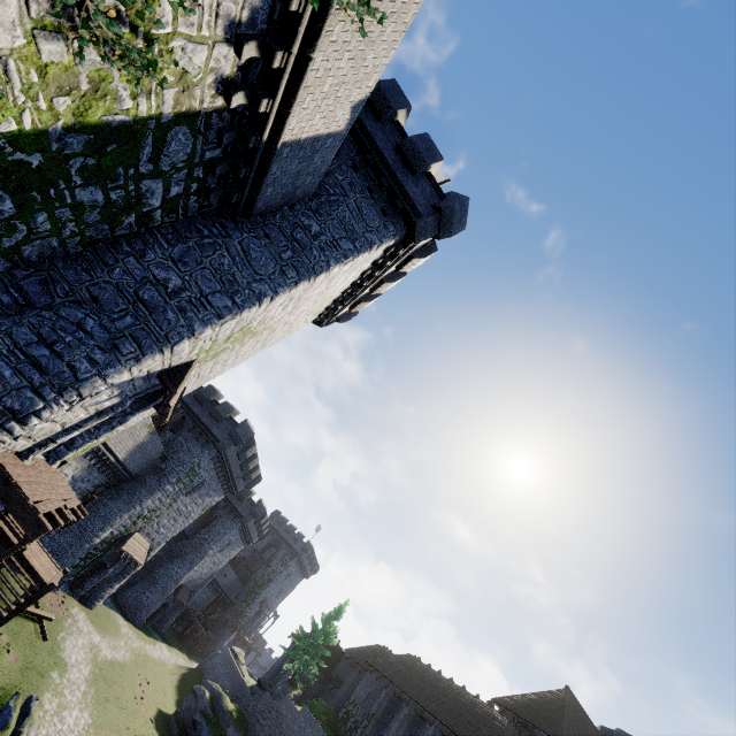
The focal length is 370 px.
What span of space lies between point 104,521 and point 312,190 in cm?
2819

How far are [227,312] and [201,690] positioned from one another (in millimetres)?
36559

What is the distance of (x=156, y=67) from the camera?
5.95 metres

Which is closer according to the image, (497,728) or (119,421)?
(119,421)

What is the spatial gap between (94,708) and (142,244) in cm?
2700

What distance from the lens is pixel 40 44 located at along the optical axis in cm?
477

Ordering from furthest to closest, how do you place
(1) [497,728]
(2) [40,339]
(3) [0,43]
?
1. (1) [497,728]
2. (2) [40,339]
3. (3) [0,43]

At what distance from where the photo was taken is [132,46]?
17.4ft

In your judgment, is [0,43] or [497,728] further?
[497,728]

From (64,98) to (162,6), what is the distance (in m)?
1.99

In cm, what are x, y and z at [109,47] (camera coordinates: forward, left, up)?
(529, 371, 460)

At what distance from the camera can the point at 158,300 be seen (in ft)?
30.7

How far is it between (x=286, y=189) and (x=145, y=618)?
48.6 m

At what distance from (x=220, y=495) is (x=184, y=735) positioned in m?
18.0

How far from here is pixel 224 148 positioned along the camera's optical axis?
864cm

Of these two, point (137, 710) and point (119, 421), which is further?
point (137, 710)

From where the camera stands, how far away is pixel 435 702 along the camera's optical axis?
2862 centimetres

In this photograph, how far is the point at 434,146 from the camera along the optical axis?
1539 centimetres

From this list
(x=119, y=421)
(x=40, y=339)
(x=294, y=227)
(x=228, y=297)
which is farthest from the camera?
(x=119, y=421)

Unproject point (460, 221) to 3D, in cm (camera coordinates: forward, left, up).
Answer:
(1584, -398, 631)

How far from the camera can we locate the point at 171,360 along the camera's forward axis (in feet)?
34.3

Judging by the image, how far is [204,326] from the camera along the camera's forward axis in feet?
32.4

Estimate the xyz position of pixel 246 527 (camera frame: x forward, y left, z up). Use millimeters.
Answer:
(48375, 15949, -20937)
